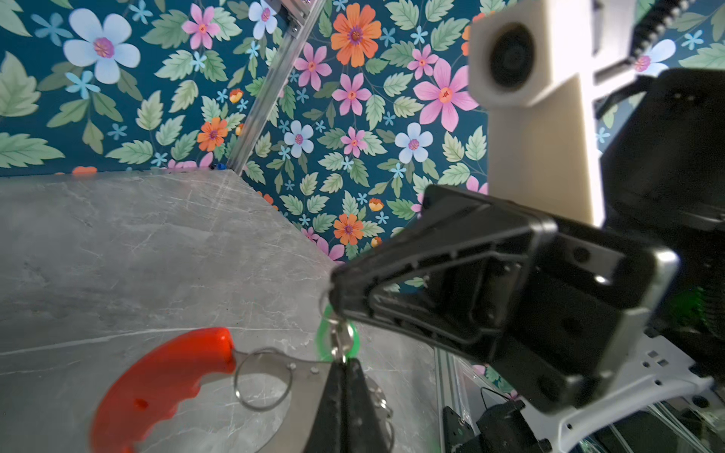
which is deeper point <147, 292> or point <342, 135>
Point <342, 135>.

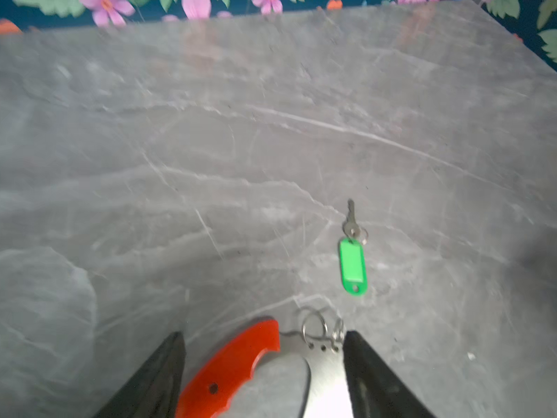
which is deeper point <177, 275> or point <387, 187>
Point <387, 187>.

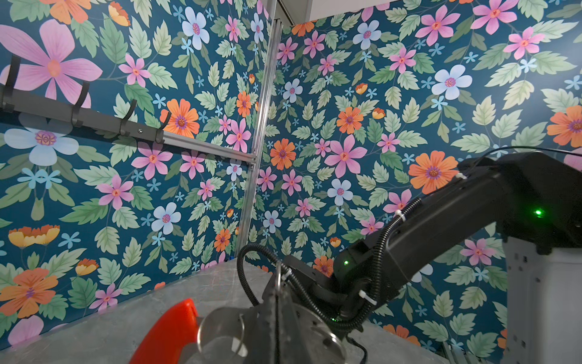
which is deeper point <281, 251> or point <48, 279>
Point <281, 251>.

